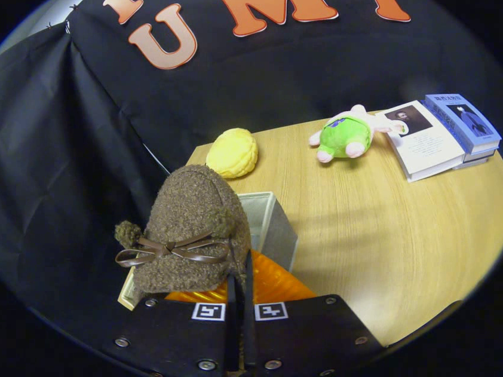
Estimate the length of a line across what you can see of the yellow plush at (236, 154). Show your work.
True span ≈ 14.0 cm
Edge pixels: (215, 139), (254, 168)
Span in pixels = √((254 − 215)² + (168 − 139)²) = 49 px
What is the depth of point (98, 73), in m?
0.663
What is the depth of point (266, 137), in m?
0.661
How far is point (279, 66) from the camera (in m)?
0.561
